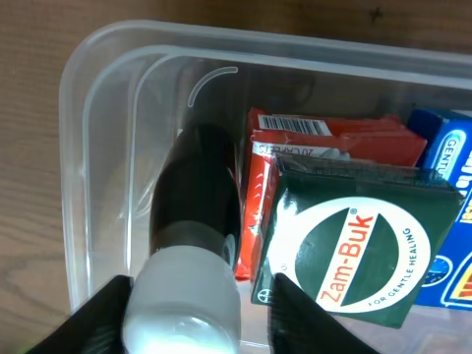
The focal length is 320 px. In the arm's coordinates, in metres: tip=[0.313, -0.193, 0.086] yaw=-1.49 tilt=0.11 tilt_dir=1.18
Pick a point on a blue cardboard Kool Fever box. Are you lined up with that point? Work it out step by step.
Blue cardboard Kool Fever box: pixel (464, 151)
Going straight down, the gripper lands at: (208, 171)
Error right in the image ≈ 0.104 m
Error up in the image ≈ 0.030 m
Image right, in the arm's axes = (cos(yaw), sin(yaw)) = (cos(-1.49), sin(-1.49)) = (0.081, -0.997)
Image up, in the arm's axes = (-sin(yaw), cos(yaw)) = (0.997, 0.081)
Move = error right × image right + error up × image up = 0.104 × (0.081, -0.997) + 0.030 × (0.997, 0.081) = (0.038, -0.101) m
New position = tip + move = (0.313, -0.193) + (0.038, -0.101) = (0.351, -0.294) m
Length of the move = √(0.038² + (-0.101)²) = 0.108 m
Lined up (within 0.02 m)? 0.108 ≥ 0.02, so no
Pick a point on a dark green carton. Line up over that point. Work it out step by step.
Dark green carton: pixel (360, 216)
Going straight down, the gripper lands at: (208, 171)
Error right in the image ≈ 0.054 m
Error up in the image ≈ 0.016 m, ignoring height (the point only appears below the landing spot because of the viewpoint)
Image right, in the arm's axes = (cos(yaw), sin(yaw)) = (cos(-1.49), sin(-1.49)) = (0.081, -0.997)
Image up, in the arm's axes = (-sin(yaw), cos(yaw)) = (0.997, 0.081)
Move = error right × image right + error up × image up = 0.054 × (0.081, -0.997) + 0.016 × (0.997, 0.081) = (0.020, -0.053) m
New position = tip + move = (0.313, -0.193) + (0.020, -0.053) = (0.333, -0.246) m
Length of the move = √(0.020² + (-0.053)²) = 0.057 m
Lined up already (within 0.02 m)? 0.057 ≥ 0.02, so no
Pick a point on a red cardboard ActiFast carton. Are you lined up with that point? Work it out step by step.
Red cardboard ActiFast carton: pixel (378, 141)
Going straight down, the gripper lands at: (208, 171)
Error right in the image ≈ 0.069 m
Error up in the image ≈ 0.034 m
Image right, in the arm's axes = (cos(yaw), sin(yaw)) = (cos(-1.49), sin(-1.49)) = (0.081, -0.997)
Image up, in the arm's axes = (-sin(yaw), cos(yaw)) = (0.997, 0.081)
Move = error right × image right + error up × image up = 0.069 × (0.081, -0.997) + 0.034 × (0.997, 0.081) = (0.039, -0.066) m
New position = tip + move = (0.313, -0.193) + (0.039, -0.066) = (0.352, -0.259) m
Length of the move = √(0.039² + (-0.066)²) = 0.077 m
Lined up (within 0.02 m)? 0.077 ≥ 0.02, so no
